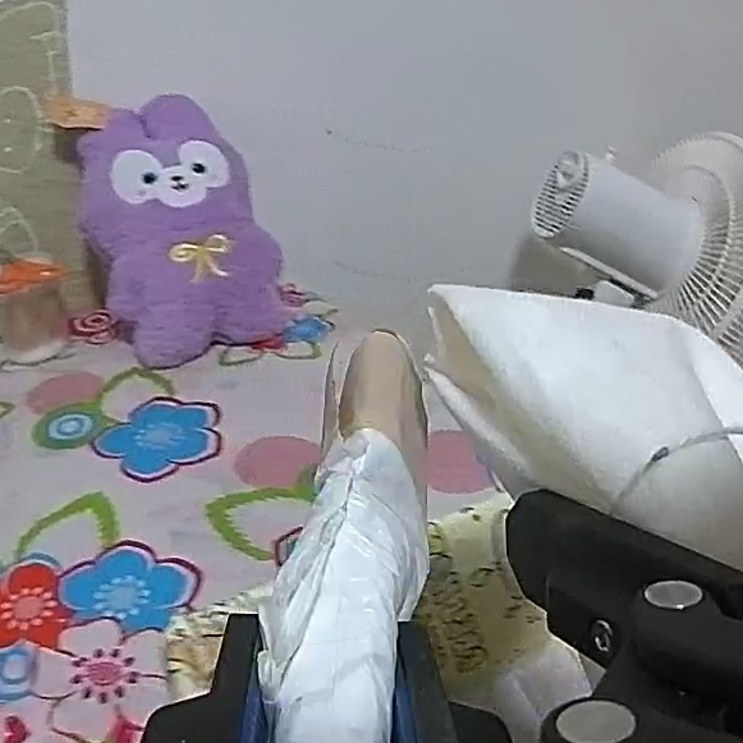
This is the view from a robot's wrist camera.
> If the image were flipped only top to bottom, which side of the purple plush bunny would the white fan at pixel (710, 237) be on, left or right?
right
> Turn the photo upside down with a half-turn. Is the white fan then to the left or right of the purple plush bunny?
left
